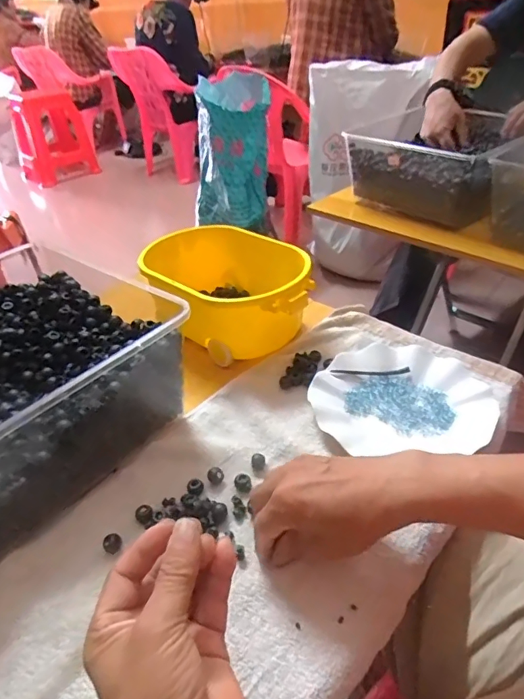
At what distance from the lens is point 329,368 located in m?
0.568

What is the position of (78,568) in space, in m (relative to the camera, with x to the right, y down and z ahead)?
(-0.156, 0.186, 0.416)

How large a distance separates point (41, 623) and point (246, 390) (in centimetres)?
29.7

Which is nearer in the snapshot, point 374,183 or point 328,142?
point 374,183

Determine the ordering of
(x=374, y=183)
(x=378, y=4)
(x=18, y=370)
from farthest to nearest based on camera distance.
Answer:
(x=378, y=4)
(x=374, y=183)
(x=18, y=370)

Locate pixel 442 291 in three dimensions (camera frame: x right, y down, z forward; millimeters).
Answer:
(529, -170, 1434)

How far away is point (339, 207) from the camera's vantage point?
102.0 centimetres

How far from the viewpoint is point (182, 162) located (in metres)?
2.736

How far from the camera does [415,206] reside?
1.010 meters

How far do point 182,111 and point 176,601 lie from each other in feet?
8.691

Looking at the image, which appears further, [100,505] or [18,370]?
[18,370]

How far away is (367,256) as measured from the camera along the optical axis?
1.693 meters

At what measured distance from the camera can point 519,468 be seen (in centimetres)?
34.1

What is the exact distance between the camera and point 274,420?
0.532 metres

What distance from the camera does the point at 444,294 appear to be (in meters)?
1.439

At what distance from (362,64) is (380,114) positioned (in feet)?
0.493

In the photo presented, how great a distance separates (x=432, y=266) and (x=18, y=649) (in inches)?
51.59

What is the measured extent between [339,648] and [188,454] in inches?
8.79

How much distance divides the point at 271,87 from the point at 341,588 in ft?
5.287

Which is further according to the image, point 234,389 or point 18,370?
point 234,389

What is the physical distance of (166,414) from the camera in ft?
1.759

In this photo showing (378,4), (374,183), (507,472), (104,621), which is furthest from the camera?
(378,4)

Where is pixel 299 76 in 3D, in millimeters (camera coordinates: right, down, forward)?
(142, -1048, 1876)
